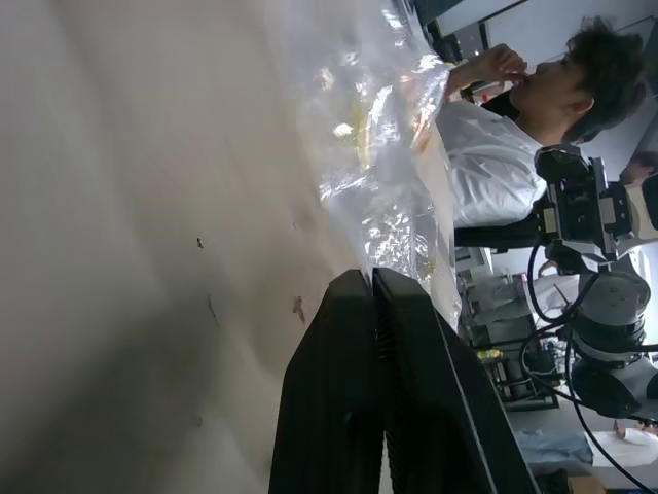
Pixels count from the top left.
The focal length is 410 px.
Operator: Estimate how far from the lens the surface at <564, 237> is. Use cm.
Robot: Estimated at 30.9 cm.
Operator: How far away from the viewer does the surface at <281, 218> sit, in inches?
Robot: Approximately 5.1 in.
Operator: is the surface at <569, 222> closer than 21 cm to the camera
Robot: No.
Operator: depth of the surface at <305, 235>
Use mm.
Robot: Estimated at 138 mm.
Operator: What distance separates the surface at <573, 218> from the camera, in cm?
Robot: Depth: 30.3 cm.
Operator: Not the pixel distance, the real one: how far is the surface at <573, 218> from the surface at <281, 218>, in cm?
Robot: ~26.4 cm
